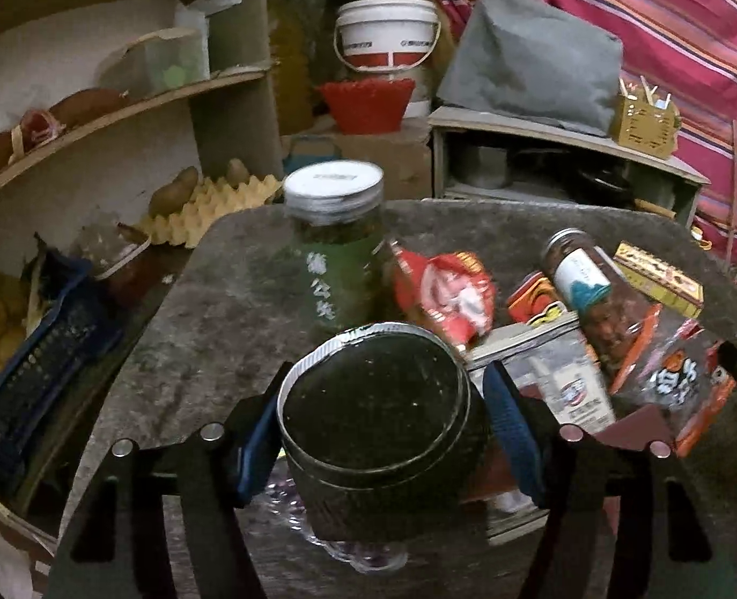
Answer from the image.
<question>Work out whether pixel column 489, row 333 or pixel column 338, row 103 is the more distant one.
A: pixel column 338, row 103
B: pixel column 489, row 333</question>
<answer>A</answer>
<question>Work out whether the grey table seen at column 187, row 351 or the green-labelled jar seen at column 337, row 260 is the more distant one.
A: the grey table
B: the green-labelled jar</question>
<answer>A</answer>
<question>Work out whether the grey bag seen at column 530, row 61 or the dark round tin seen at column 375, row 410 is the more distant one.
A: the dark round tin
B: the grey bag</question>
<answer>B</answer>
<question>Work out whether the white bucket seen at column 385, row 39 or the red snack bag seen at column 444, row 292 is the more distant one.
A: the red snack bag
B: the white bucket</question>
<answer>B</answer>
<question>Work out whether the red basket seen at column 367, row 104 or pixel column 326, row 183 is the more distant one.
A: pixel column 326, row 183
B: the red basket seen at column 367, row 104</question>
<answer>B</answer>
